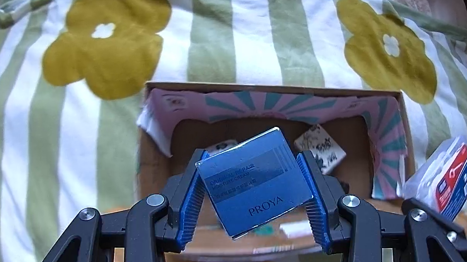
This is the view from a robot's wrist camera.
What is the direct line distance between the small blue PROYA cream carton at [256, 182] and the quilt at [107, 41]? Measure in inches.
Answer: About 16 in.
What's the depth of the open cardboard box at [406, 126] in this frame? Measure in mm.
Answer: I'd estimate 282 mm.
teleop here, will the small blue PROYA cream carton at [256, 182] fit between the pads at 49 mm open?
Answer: yes
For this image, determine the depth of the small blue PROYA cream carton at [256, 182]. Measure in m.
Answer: Close to 0.09 m.
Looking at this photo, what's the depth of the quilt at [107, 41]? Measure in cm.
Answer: About 36 cm.
